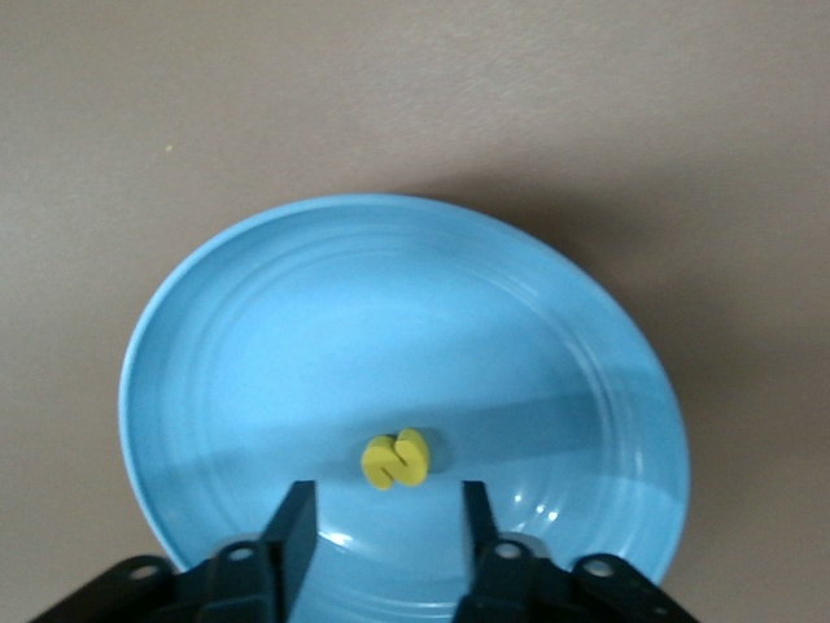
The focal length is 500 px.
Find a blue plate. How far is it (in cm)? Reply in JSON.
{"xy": [232, 338], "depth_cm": 17.9}
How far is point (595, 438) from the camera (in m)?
0.17
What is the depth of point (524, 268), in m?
0.15
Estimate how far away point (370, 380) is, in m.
0.18
